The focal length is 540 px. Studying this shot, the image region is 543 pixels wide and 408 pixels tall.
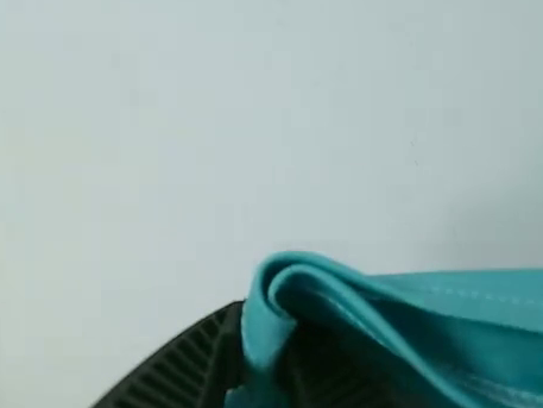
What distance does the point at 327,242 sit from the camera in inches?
14.23

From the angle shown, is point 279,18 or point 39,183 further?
point 39,183

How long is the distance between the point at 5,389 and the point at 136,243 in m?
0.169

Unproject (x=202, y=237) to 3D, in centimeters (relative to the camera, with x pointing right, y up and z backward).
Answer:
(-4.7, -2.3, -36.4)

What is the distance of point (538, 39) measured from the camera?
1.032ft

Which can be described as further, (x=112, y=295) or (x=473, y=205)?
(x=112, y=295)

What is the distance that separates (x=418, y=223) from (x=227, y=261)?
13.2cm

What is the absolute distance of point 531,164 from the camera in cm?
33.7

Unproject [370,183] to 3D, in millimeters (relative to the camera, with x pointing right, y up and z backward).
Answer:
(64, 13, -346)

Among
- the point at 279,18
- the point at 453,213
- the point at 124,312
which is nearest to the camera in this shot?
the point at 279,18

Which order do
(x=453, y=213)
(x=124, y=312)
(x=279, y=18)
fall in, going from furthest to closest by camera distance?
(x=124, y=312), (x=453, y=213), (x=279, y=18)

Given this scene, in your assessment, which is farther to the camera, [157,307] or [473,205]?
[157,307]

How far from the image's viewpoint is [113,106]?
0.335m

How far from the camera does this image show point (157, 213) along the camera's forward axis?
0.359 metres

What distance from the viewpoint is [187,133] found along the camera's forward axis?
1.113 ft

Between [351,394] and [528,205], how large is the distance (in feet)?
0.962

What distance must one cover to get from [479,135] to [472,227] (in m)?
0.062

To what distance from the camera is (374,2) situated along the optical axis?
1.020 ft

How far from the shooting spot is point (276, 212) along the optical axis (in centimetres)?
35.6

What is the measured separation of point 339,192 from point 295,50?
9.3 centimetres

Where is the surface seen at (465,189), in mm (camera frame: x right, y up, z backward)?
(125, 9, -344)

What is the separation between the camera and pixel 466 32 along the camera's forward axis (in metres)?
0.314

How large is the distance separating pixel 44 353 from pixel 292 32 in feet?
0.957
